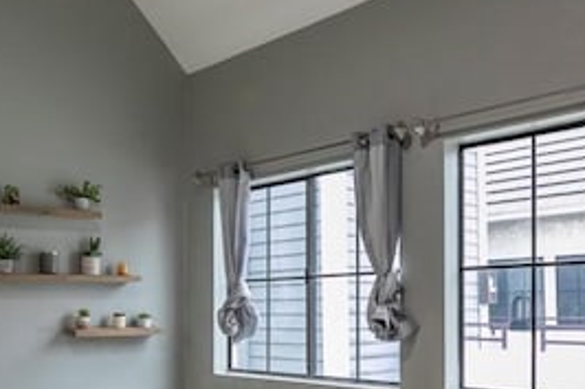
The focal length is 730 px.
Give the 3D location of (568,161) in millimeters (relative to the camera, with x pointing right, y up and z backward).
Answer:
(1203, 133, -3198)

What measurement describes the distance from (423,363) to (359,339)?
58 cm

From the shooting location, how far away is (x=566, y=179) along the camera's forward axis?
319 centimetres

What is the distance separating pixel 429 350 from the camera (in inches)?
134

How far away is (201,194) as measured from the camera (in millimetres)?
4857

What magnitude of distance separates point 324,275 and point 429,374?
1038mm

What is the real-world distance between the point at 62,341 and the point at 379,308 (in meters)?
1.94

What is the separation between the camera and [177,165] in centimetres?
495

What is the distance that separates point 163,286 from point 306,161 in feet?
4.41

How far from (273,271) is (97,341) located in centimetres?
117

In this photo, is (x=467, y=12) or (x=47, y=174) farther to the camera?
(x=47, y=174)

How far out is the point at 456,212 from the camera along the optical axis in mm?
3485

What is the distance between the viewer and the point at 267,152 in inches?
174

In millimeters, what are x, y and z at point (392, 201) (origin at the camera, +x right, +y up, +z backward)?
(496, -43, -3607)

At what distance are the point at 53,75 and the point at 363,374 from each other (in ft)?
8.24

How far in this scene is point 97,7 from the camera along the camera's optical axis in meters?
4.70

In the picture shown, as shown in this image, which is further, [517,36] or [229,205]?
[229,205]

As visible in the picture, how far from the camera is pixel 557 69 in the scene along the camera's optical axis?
3117 mm

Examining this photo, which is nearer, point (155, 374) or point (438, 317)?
point (438, 317)

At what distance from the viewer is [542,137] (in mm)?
3302

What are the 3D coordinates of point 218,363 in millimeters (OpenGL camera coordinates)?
(-478, -1106, -4615)
